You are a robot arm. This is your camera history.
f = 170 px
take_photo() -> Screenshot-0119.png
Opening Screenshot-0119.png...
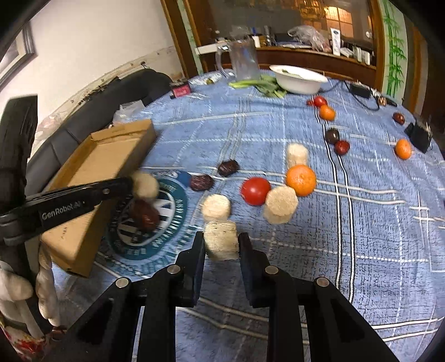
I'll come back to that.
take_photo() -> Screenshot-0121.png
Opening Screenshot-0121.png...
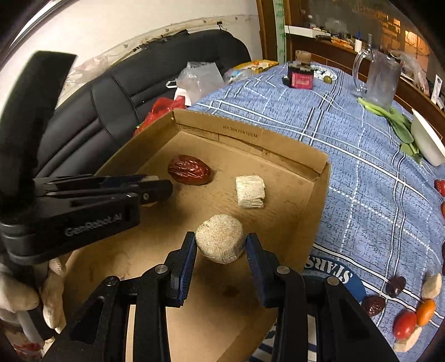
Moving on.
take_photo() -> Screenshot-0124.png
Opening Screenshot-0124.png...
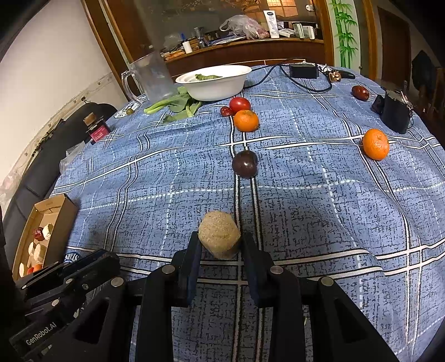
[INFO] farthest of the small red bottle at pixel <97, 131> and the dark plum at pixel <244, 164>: The small red bottle
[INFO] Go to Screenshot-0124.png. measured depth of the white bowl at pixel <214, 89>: 26.5 centimetres
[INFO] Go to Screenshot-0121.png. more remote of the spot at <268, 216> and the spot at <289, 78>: The spot at <289, 78>
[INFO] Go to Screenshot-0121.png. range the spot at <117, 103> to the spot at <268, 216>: 95.1 centimetres
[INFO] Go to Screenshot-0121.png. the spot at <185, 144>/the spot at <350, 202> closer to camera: The spot at <350, 202>
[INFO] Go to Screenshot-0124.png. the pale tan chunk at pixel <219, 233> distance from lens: 10.4 centimetres
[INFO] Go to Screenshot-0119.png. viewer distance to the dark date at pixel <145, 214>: 17.5 centimetres
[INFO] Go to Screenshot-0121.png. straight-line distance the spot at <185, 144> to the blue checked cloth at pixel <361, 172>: 23.3 centimetres
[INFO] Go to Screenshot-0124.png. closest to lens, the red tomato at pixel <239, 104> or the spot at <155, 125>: The red tomato at pixel <239, 104>
